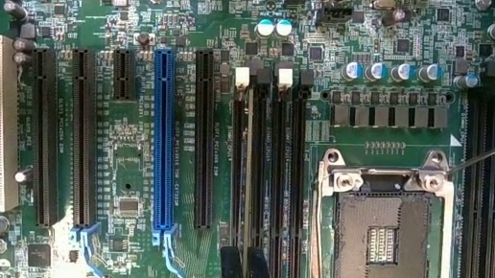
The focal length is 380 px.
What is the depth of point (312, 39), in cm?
19.6
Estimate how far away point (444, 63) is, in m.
0.20
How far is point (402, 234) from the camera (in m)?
0.20
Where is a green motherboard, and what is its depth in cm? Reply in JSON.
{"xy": [128, 177], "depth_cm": 19.9}
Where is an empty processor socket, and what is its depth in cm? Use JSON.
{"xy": [384, 240], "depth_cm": 20.1}
